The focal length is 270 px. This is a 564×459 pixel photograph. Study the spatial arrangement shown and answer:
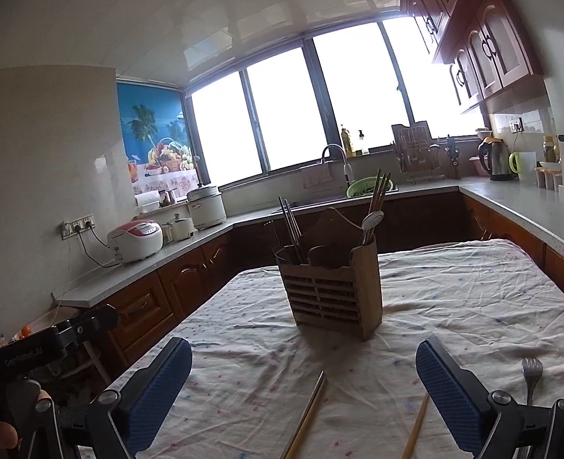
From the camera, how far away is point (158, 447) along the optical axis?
0.734ft

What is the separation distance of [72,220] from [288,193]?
1633 mm

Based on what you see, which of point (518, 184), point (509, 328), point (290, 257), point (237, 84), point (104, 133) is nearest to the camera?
point (509, 328)

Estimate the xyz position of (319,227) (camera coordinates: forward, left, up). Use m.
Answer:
(0.444, -0.062, 0.004)

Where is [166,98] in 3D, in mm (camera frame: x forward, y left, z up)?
(2290, 1150, 1312)

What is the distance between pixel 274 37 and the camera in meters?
2.004

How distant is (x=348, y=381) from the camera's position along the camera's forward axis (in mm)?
285

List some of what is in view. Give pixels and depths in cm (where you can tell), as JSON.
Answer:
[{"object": "fork", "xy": [529, 377]}, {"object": "wooden utensil holder", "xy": [332, 293], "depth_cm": 37.8}]

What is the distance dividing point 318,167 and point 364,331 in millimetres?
1831

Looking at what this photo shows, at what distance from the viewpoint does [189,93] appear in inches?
99.12

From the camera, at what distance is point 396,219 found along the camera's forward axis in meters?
1.412

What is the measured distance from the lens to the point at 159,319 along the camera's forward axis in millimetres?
1159

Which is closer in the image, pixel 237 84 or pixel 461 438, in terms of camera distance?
pixel 461 438

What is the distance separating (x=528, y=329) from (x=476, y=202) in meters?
0.925

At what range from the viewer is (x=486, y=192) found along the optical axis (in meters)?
0.908

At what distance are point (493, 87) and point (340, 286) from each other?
1.351 m

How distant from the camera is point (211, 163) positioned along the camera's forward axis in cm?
267.5

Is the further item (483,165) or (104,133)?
(104,133)
